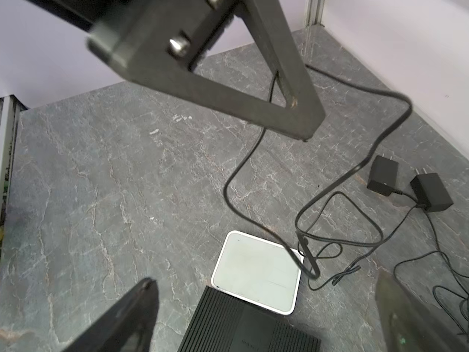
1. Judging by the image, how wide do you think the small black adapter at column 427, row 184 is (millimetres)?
40 mm
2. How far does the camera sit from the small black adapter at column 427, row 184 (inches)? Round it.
About 15 in from the camera.
